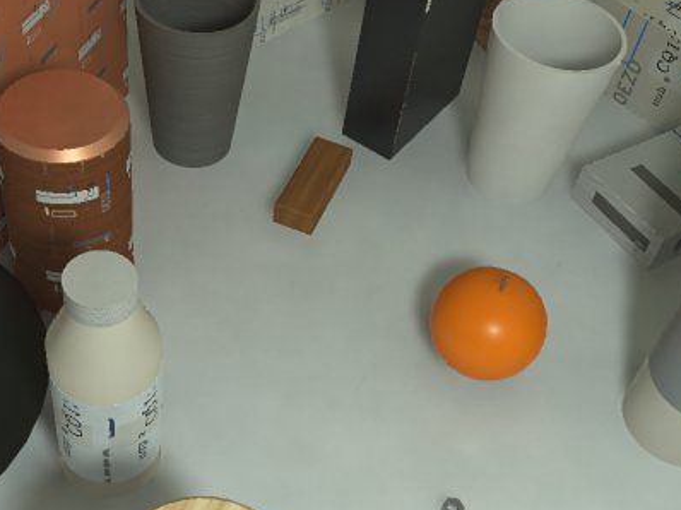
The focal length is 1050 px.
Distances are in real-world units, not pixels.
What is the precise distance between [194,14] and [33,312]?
0.693 ft

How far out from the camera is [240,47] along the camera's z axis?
590 millimetres

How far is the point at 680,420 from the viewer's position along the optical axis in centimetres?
53.1

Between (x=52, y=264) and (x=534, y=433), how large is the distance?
0.266 meters

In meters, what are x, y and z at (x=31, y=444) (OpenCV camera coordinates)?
(-0.153, 0.094, 0.509)

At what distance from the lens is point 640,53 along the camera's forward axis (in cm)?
72.0

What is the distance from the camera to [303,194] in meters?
0.628

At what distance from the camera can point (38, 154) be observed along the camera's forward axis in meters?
0.475

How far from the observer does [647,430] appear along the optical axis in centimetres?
55.1

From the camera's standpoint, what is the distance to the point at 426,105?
0.687m

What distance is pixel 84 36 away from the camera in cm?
59.9

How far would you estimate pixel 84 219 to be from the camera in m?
0.508

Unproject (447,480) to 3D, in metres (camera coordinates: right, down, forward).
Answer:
(0.054, 0.114, 0.530)

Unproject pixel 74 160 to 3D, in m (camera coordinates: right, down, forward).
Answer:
(-0.122, -0.044, 0.478)
